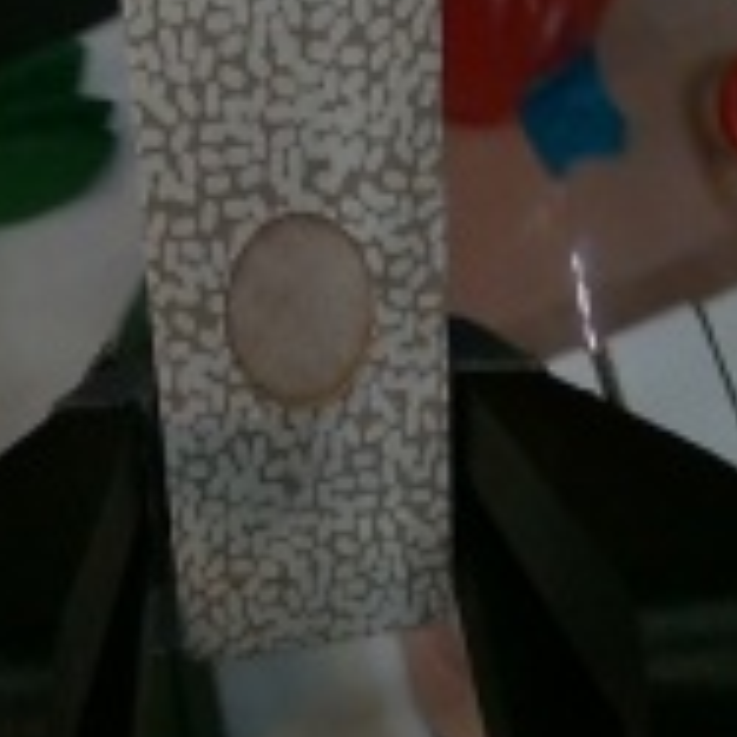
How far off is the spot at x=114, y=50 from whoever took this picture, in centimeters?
27.2 cm.
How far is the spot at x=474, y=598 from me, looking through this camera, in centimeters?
12.1 cm.
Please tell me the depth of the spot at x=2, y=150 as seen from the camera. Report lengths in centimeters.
24.0 cm.
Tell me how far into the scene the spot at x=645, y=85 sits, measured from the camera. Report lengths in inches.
10.2 in.
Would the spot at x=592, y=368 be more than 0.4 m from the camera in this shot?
No.
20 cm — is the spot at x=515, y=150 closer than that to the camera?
No.
